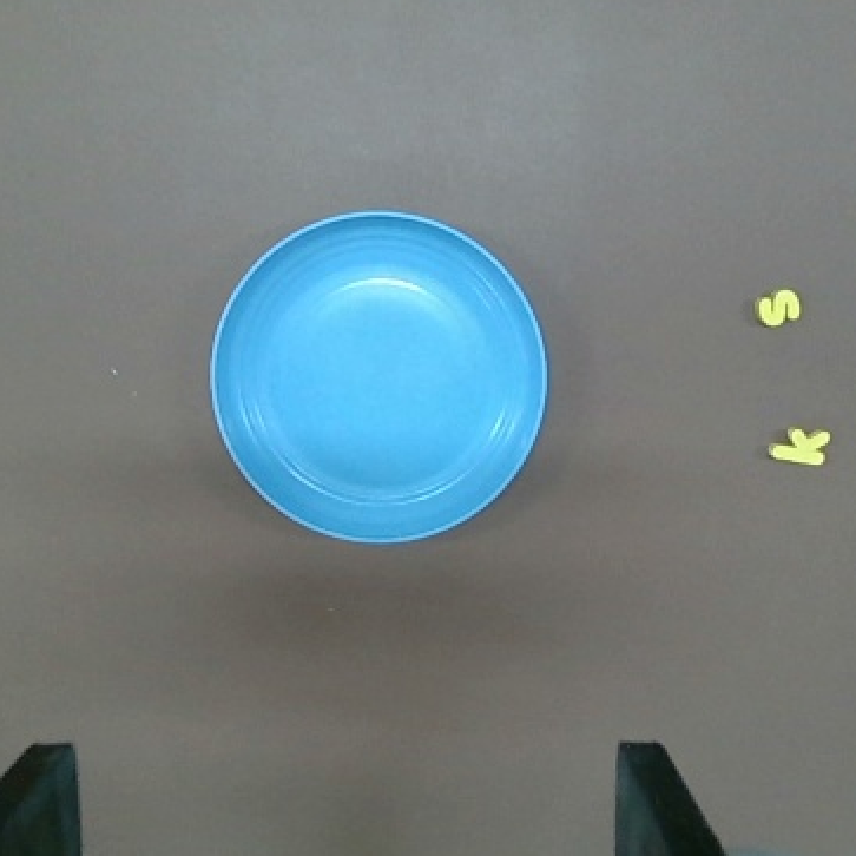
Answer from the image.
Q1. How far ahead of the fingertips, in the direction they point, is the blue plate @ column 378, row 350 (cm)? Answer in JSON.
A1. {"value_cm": 39}

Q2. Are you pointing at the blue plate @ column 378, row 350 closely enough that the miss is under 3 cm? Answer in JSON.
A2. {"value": false}

